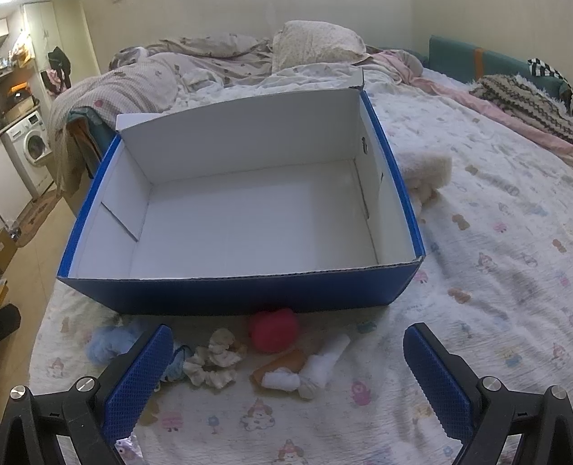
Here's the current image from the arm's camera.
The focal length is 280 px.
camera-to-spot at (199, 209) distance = 37.9 cm
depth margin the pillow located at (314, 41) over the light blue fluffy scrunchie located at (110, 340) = 80.3 cm
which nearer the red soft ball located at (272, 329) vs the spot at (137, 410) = the spot at (137, 410)
